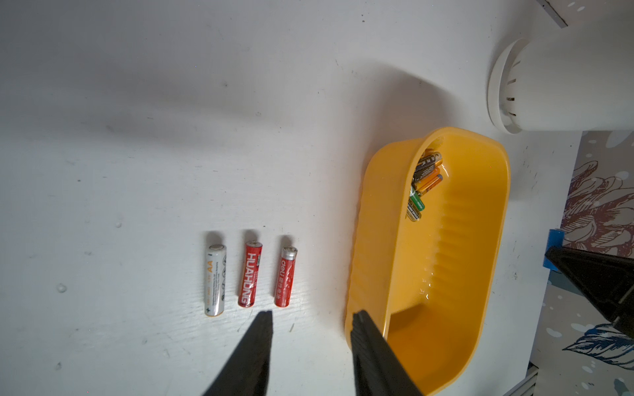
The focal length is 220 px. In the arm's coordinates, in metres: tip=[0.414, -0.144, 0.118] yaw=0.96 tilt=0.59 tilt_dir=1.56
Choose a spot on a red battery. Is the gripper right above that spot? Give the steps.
Red battery: at (252, 246)
Spot straight below the gripper: (258, 247)
Error right in the picture ≈ -0.004 m
Error up in the picture ≈ 0.001 m
Picture right, in the arm's axes = (cos(yaw), sin(yaw)) = (cos(0.96), sin(0.96)) = (0.574, 0.819)
Picture up, in the arm's axes = (-sin(yaw), cos(yaw)) = (-0.819, 0.574)
Move = error right × picture right + error up × picture up = -0.004 × (0.574, 0.819) + 0.001 × (-0.819, 0.574) = (-0.003, -0.003) m
Goal = tip + move = (0.414, -0.144) + (-0.003, -0.003) = (0.411, -0.147) m
Distance to move = √((-0.003)² + (-0.003)²) = 0.004 m
Lined up (within 0.02 m)? 0.004 < 0.02, so yes
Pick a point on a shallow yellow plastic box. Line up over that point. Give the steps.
Shallow yellow plastic box: at (423, 266)
Spot straight below the gripper: (258, 247)
Error right in the picture ≈ 0.212 m
Error up in the picture ≈ -0.064 m
Picture right, in the arm's axes = (cos(yaw), sin(yaw)) = (cos(0.96), sin(0.96)) = (0.574, 0.819)
Picture up, in the arm's axes = (-sin(yaw), cos(yaw)) = (-0.819, 0.574)
Move = error right × picture right + error up × picture up = 0.212 × (0.574, 0.819) + (-0.064) × (-0.819, 0.574) = (0.174, 0.137) m
Goal = tip + move = (0.414, -0.144) + (0.174, 0.137) = (0.588, -0.007) m
Distance to move = √(0.174² + 0.137²) = 0.221 m
Lined up already (within 0.02 m)? 0.221 ≥ 0.02, so no
